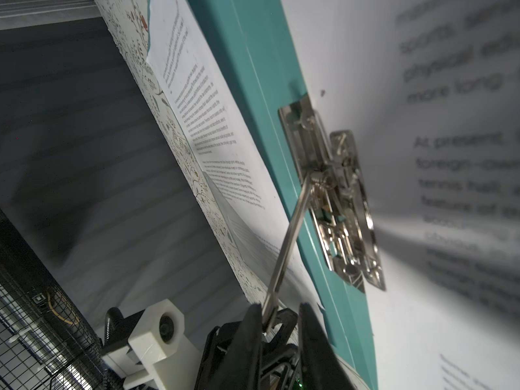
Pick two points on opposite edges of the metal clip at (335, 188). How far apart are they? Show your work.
Physical span: about 8.3 cm
Opposite edges: (306, 94), (363, 276)
Span in the image = sqrt((363 - 306)^2 + (276 - 94)^2) = 191 px
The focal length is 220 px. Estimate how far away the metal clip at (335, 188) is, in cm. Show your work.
Depth = focal length * physical span / span in the image = 220 * 8.3 / 191 = 9.6 cm
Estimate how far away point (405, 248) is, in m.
0.08
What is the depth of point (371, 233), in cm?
8.8
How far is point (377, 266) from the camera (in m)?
0.10
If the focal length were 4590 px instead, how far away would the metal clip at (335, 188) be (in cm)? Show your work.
Depth = focal length * physical span / span in the image = 4590 * 8.3 / 191 = 199.5 cm
